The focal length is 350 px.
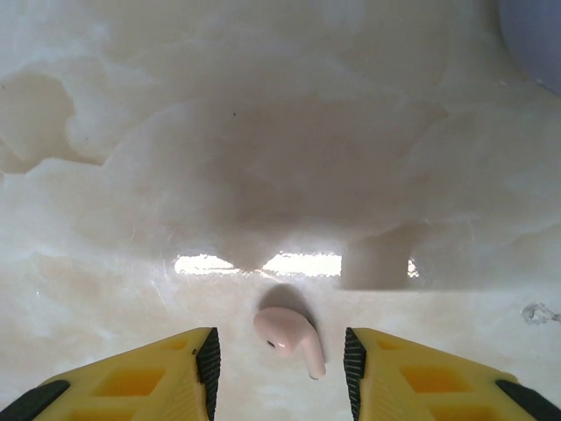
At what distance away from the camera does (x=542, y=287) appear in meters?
0.098

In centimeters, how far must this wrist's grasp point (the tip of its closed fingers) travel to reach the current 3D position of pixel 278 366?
3.6

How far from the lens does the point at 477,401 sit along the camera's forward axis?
0.186 ft

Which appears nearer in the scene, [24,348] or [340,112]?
[340,112]

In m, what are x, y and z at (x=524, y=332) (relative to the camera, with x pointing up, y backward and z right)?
(-0.036, -0.105, 0.075)

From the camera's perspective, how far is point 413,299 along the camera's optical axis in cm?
10.5

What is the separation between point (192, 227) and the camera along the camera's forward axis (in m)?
0.105

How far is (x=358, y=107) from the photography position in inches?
3.35

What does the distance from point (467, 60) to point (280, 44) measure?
43 millimetres

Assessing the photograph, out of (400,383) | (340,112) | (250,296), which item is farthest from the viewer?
(250,296)

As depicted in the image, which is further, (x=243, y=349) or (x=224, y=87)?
(x=243, y=349)

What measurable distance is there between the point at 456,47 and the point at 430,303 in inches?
2.79

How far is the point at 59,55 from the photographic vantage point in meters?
0.089

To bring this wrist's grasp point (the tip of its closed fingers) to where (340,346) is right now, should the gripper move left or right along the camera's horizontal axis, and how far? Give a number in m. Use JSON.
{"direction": "right", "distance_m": 0.020}

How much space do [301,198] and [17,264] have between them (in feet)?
0.339

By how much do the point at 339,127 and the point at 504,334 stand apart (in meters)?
0.083

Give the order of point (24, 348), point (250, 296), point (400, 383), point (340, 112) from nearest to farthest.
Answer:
point (400, 383) < point (340, 112) < point (250, 296) < point (24, 348)

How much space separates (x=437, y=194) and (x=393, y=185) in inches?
0.47

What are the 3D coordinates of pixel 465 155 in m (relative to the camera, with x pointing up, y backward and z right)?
(0.015, -0.086, 0.046)

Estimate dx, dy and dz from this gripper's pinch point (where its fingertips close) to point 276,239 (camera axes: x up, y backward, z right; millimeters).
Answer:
(28, -9, -2)

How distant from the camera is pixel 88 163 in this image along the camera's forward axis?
101 millimetres

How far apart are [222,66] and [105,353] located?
11.5 centimetres

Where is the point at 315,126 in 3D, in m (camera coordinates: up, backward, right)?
(0.022, -0.088, 0.009)

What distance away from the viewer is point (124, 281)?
117 mm

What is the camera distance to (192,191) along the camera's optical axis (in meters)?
0.100

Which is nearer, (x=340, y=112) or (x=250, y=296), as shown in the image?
(x=340, y=112)

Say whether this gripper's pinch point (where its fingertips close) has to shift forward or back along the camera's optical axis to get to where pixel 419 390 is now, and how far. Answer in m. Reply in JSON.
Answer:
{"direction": "back", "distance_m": 0.022}
